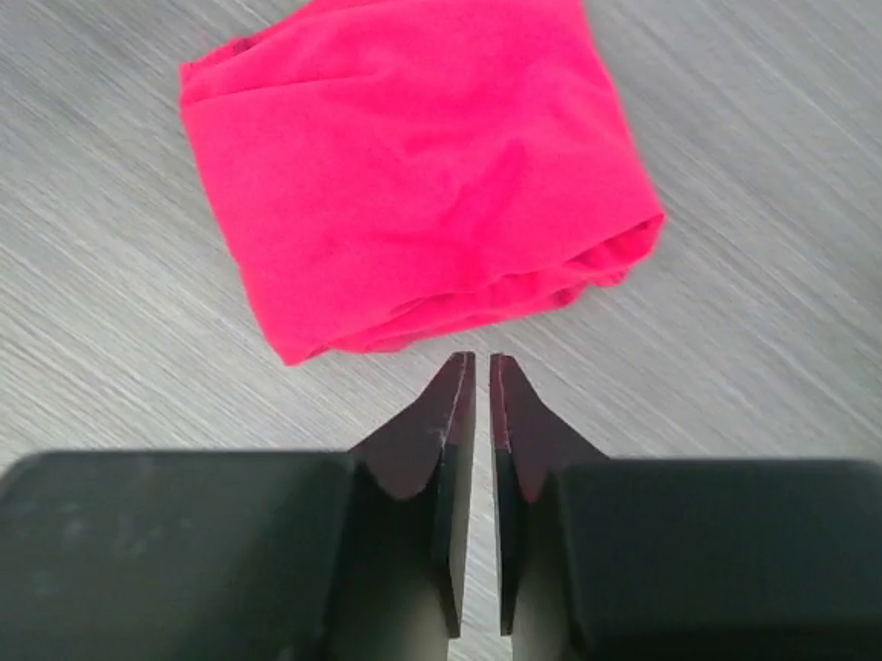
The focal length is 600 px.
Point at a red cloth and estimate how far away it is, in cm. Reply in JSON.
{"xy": [421, 171], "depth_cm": 26.7}
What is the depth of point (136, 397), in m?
0.302
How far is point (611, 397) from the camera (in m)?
0.330
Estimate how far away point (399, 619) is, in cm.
6.5
